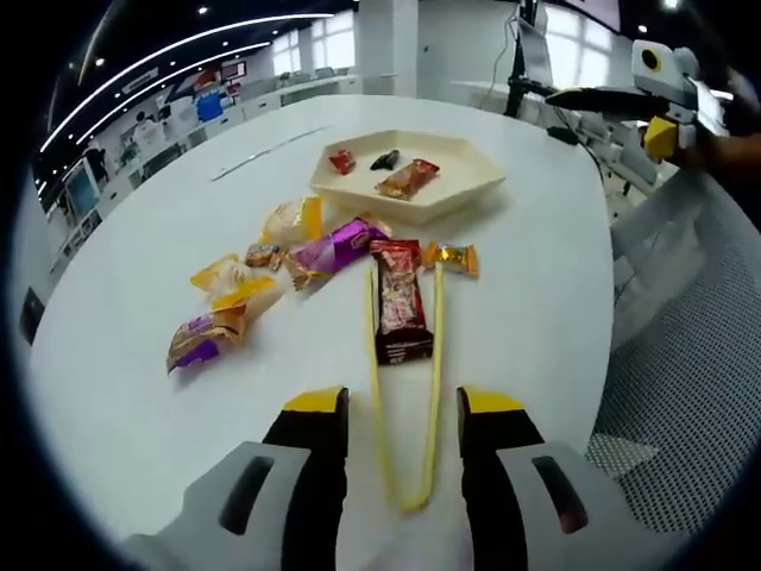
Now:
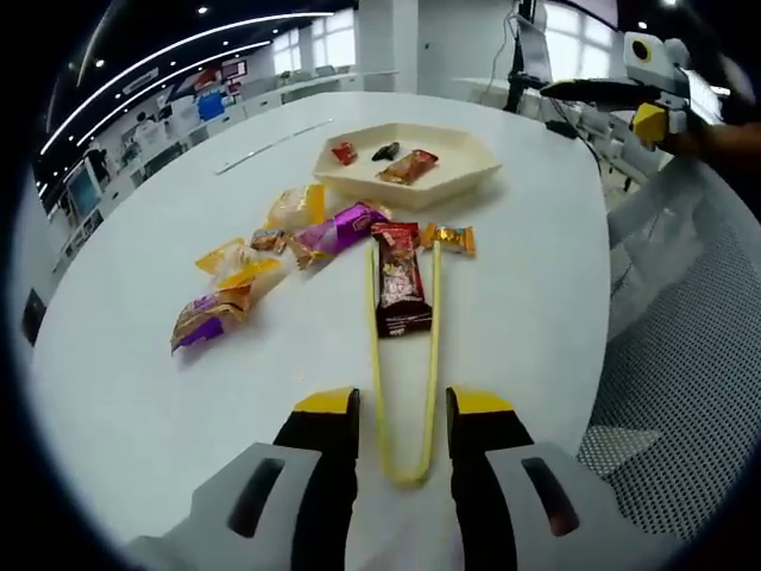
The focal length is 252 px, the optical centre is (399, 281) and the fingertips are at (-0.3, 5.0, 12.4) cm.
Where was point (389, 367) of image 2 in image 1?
[389, 395]
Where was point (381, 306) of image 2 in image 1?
[380, 332]
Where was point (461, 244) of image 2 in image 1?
[464, 264]
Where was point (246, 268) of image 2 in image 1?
[241, 287]
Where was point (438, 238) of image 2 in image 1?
[439, 258]
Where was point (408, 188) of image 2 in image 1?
[408, 203]
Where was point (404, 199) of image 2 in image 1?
[404, 214]
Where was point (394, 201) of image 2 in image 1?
[393, 216]
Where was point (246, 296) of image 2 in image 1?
[241, 317]
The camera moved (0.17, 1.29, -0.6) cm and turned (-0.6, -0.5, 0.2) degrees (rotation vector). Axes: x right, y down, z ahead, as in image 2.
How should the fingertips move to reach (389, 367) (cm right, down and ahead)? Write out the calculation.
Same point in image 1: (389, 395)
Lens distortion: too large to triangulate
Depth by eye ≈ 13.4 cm
Right of the camera ≈ -0.6 cm
Down from the camera ≈ 4.8 cm
From the fingertips = (right, down, depth) − fingertips = (-0.6, 4.8, 13.4) − (-0.3, 5.0, 12.4) = (-0.3, -0.2, 1.0) cm
Between the fingers? maybe
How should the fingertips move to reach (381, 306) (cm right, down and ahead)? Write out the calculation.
Same point in image 1: (380, 332)
Lens distortion: small
Corrected for the turn = (380, 332) rotated by (0.6, 0.5, -0.2) degrees = (382, 329)
Disparity in y = 329 − 306 = 23 px
Pixels from centre = 329 − 281 = 48 px
Depth = (focal length × move down − pixels from centre × move ahead) ÷ disparity = (252 × 1.29 − 48 × (-0.6)) ÷ 23 = (325.08 − (-28.8)) ÷ 23 = 353.88 ÷ 23 = 15.4 cm
Right of the camera = (x − centre x) × depth ÷ focal length = (381 − 399) × 15.4 ÷ 252 = -1.1 cm
Down from the camera = (y − centre y) × depth ÷ focal length = (306 − 281) × 15.4 ÷ 252 = 1.5 cm
From the fingertips = (right, down, depth) − fingertips = (-1.1, 1.5, 15.4) − (-0.3, 5.0, 12.4) = (-0.8, -3.5, 3.0) cm
Between the fingers? no
